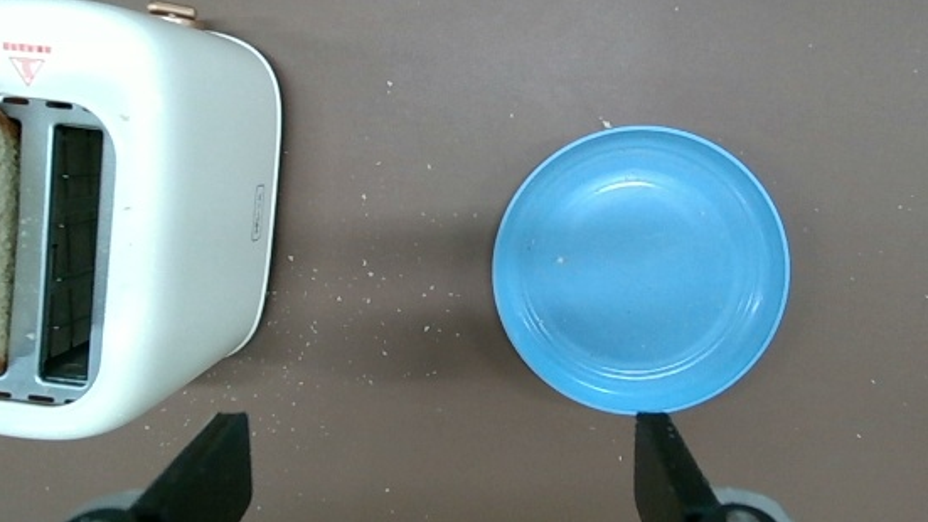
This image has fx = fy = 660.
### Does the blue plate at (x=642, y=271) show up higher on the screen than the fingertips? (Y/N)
Y.

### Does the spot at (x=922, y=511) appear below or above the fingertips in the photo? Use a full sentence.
In the photo, the spot at (x=922, y=511) is below the fingertips.

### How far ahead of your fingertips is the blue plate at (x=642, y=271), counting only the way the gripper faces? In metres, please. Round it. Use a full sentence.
In the pointing direction, the distance still to close between the jaws and the blue plate at (x=642, y=271) is 0.29 m.

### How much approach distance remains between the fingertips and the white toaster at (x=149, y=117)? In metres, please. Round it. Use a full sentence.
Along the tool axis, the white toaster at (x=149, y=117) sits beyond the tool tip by 0.15 m.

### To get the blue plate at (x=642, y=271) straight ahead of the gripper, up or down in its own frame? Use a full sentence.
To aim directly at the blue plate at (x=642, y=271), the end effector must shift, in its own frame, down.

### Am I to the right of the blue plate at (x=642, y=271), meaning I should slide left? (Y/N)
N.

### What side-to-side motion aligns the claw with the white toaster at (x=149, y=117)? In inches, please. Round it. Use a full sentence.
I need to move sideways to line up with the white toaster at (x=149, y=117), and the move is 6 in left.

